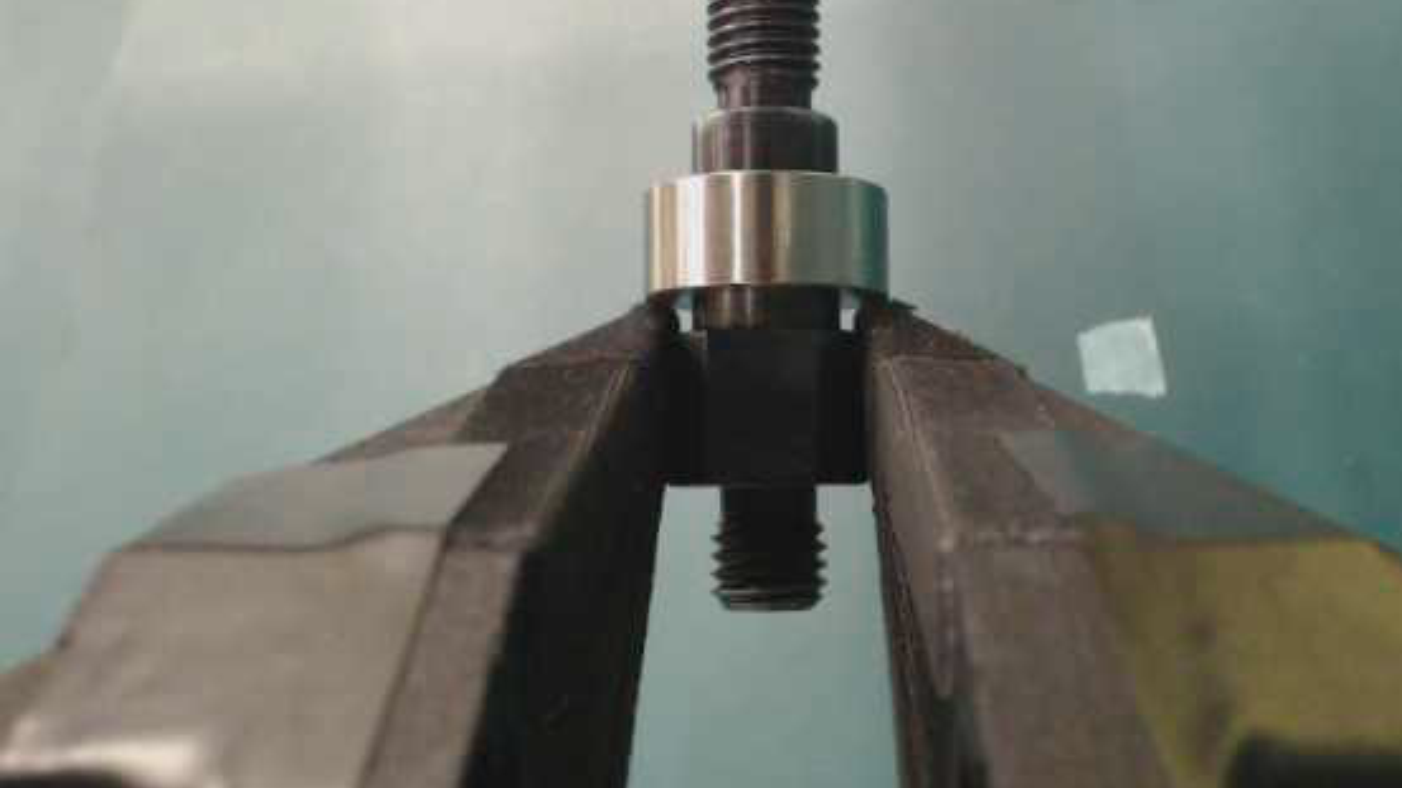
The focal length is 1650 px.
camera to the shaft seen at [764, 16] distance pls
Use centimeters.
Roughly 16.0 cm
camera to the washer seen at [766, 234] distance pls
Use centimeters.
Roughly 15.5 cm
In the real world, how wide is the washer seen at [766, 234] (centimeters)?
Roughly 1.1 cm
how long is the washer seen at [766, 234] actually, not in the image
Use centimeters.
Roughly 2.3 cm
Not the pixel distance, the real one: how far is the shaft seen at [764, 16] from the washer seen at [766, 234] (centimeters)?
Roughly 2.2 cm
